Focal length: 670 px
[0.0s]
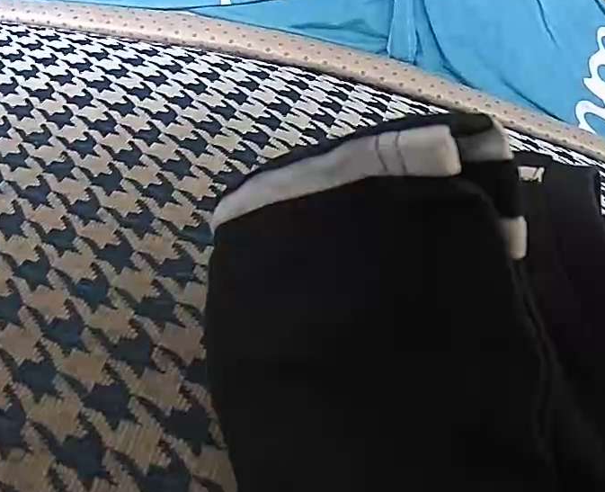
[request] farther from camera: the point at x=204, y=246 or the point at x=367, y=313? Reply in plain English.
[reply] Farther: the point at x=204, y=246
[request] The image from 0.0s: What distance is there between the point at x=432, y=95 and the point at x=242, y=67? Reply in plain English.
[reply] ~12.7 cm
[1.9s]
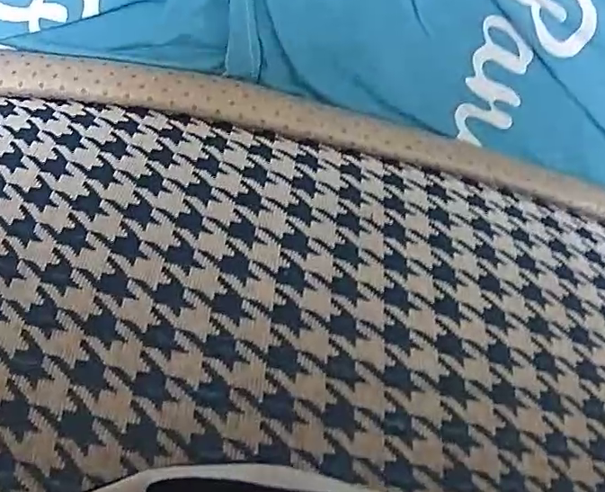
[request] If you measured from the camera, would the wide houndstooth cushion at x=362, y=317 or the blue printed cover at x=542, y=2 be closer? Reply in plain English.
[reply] The wide houndstooth cushion is the nearer one.
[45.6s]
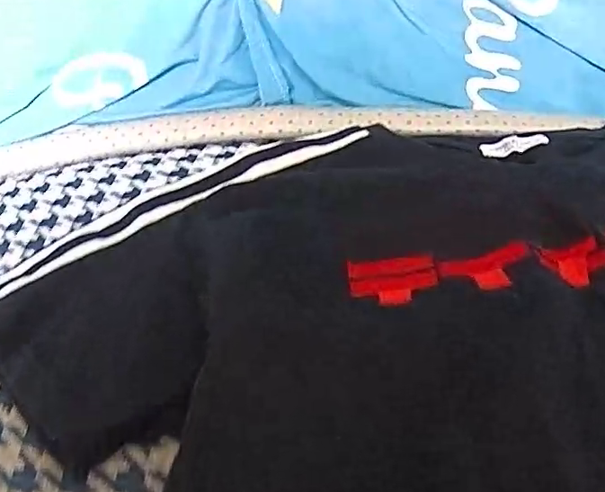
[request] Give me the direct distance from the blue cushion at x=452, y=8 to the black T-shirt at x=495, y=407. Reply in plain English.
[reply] That's roughly 31.1 cm.
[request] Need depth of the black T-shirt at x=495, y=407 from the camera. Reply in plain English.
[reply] Roughly 23.5 cm.
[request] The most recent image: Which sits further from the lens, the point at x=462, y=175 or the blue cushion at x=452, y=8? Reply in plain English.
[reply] The blue cushion at x=452, y=8, by depth.
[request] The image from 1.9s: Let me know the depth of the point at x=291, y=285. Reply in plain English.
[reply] Depth: 29.8 cm.
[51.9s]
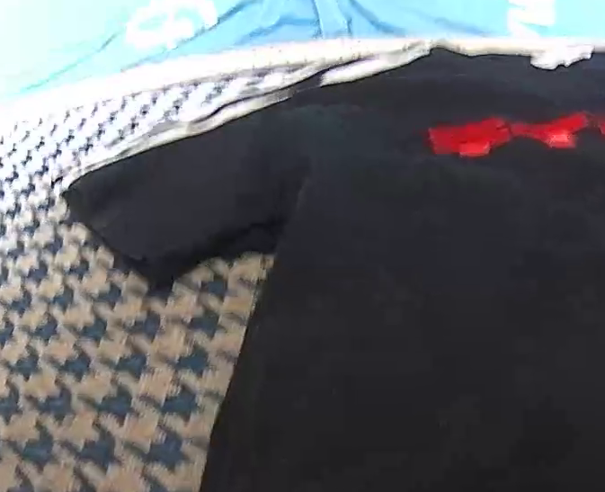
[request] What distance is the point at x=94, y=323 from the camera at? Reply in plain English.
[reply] I'd estimate 27.6 cm.
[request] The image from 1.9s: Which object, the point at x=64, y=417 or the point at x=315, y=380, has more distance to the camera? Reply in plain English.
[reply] I'd go with the point at x=315, y=380.
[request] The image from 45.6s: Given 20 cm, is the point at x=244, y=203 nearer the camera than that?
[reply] no
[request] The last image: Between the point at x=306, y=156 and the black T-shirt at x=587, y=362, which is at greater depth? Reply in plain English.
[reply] It's the point at x=306, y=156.
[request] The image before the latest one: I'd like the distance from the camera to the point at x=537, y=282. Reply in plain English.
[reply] Its depth is about 29.4 cm.
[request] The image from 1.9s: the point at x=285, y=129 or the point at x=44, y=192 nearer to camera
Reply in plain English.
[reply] That would be the point at x=44, y=192.
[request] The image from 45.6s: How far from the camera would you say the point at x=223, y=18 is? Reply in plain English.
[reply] Roughly 45.2 cm.
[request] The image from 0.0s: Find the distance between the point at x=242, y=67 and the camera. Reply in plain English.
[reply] About 42.1 cm.
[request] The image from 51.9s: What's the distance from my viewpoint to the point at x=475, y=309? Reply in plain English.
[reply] Close to 21.2 cm.
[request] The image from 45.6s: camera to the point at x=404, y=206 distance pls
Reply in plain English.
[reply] About 35.1 cm from the camera.
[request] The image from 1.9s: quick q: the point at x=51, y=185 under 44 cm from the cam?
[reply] yes
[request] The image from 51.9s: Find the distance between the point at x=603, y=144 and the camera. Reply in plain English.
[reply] 31.8 cm from the camera.
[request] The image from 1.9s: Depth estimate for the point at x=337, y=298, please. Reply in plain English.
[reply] It's roughly 29.9 cm from the lens.
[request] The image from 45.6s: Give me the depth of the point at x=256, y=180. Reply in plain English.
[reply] The point at x=256, y=180 sits about 37.9 cm away.
